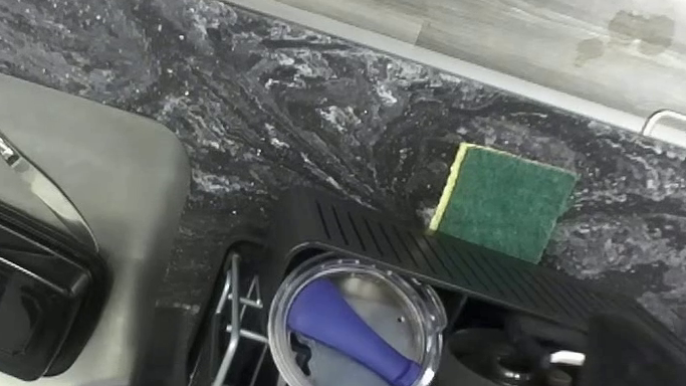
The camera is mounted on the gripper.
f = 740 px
> How much is the distance from the surface at (508, 365) to the black tray @ (10, 259) (millimeters)? Roughly is fine.
approx 444 mm
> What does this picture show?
A green and yellow sponge lies on a dark marbled counter beside a black rack holding a clear round container with a blue object in it, with part of a grey sink at the left.
> Which one is closer to the lens, the surface at (629, 265) or the surface at (508, 365), in this image?
It looks like the surface at (508, 365) is nearer.
> Which is closer: the surface at (461, 297), the black tray @ (10, 259)?
That would be the surface at (461, 297).
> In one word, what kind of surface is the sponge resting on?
Countertop
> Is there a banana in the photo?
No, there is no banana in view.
